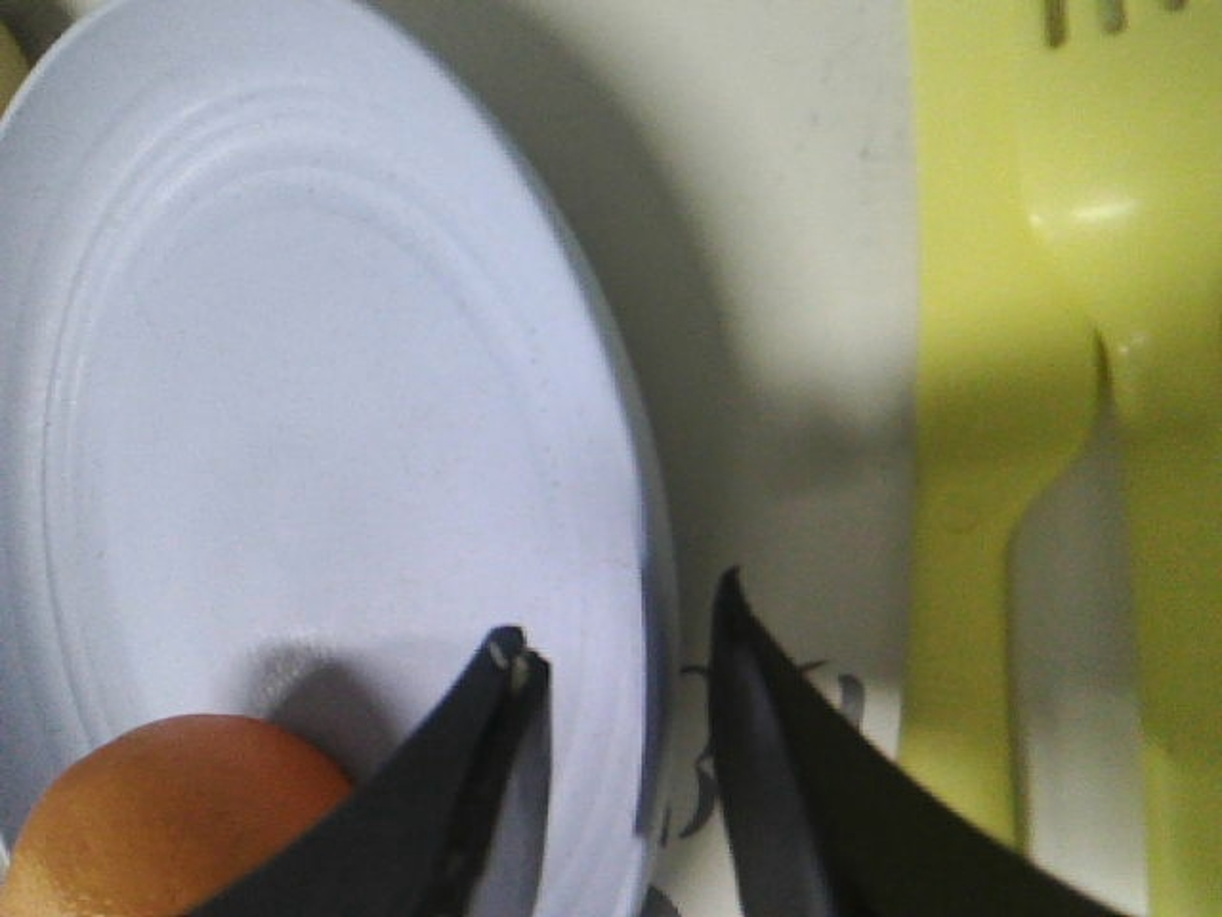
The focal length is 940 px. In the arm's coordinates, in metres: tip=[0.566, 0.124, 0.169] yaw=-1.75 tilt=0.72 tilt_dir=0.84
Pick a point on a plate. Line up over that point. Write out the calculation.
Plate: pixel (325, 434)
Spot straight below the gripper: (642, 689)
Gap right in the image: about -0.093 m
Gap up in the image: about 0.033 m
Image right, in the arm's axes = (cos(yaw), sin(yaw)) = (cos(-1.75), sin(-1.75)) = (-0.178, -0.984)
Image up, in the arm's axes = (-sin(yaw), cos(yaw)) = (0.984, -0.178)
Move = gap right * image right + gap up * image up = -0.093 * (-0.178, -0.984) + 0.033 * (0.984, -0.178) = (0.049, 0.086) m
New position = tip + move = (0.566, 0.124) + (0.049, 0.086) = (0.615, 0.210) m
Length of the move = sqrt(0.049^2 + 0.086^2) = 0.099 m
Lined up already (within 0.02 m)? 0.099 >= 0.02, so no
